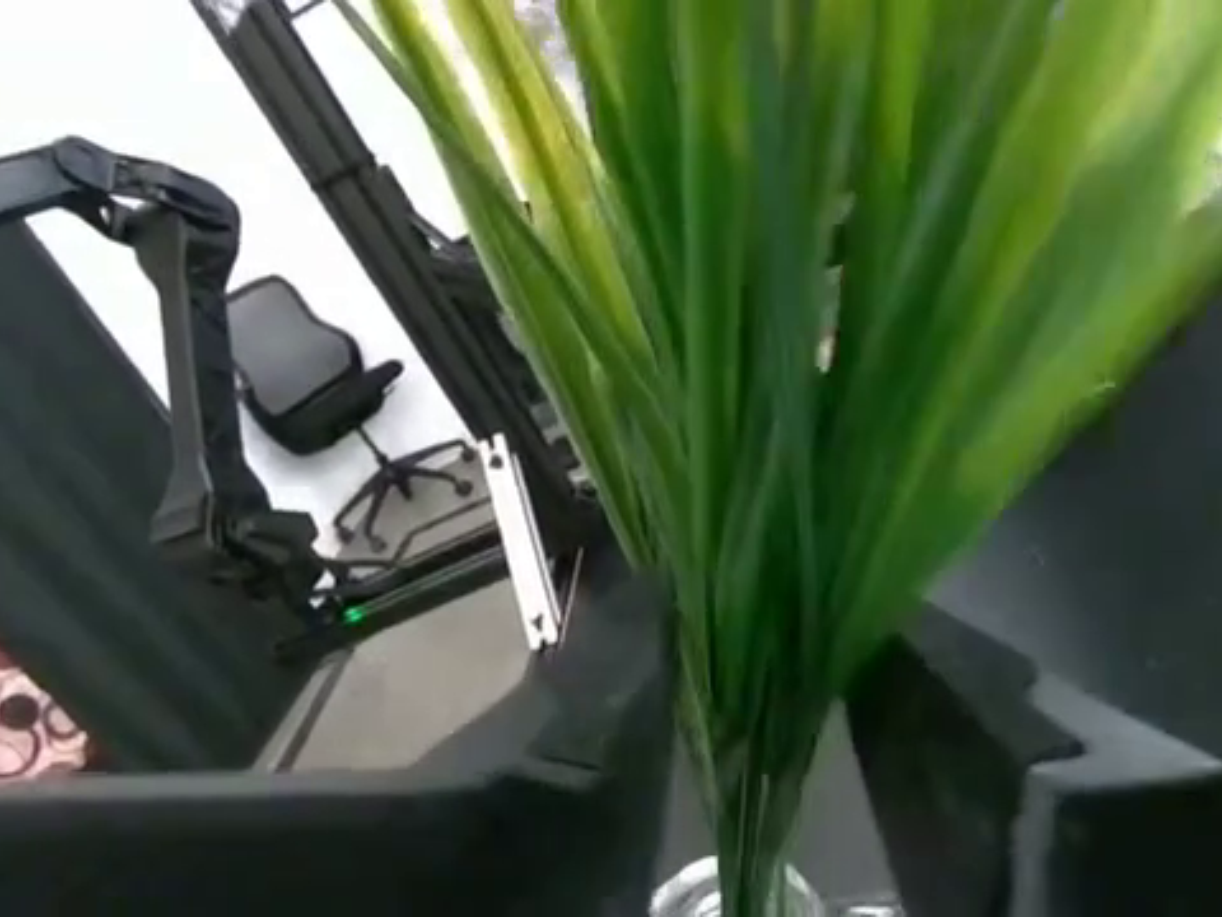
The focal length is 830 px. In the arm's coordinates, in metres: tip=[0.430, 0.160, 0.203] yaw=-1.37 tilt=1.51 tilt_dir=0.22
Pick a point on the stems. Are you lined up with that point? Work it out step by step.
Stems: pixel (739, 485)
Going straight down, the gripper lands at: (774, 600)
Gap right in the picture ≈ 0.006 m (measured parallel to the ground, though from here the point appears left of the landing spot)
Gap up in the picture ≈ -0.017 m (measured parallel to the ground, though from here the point appears above the landing spot)
Picture right, in the arm's axes = (cos(yaw), sin(yaw)) = (cos(-1.37), sin(-1.37)) = (0.199, -0.980)
Picture up, in the arm's axes = (-sin(yaw), cos(yaw)) = (0.980, 0.199)
Move = gap right * picture right + gap up * picture up = 0.006 * (0.199, -0.980) + (-0.017) * (0.980, 0.199) = (-0.015, -0.009) m
Target = tip + move = (0.430, 0.160) + (-0.015, -0.009) = (0.415, 0.151) m
Length of the move = sqrt((-0.015)^2 + (-0.009)^2) = 0.017 m
Lined up (within 0.02 m)? 0.017 < 0.02, so yes
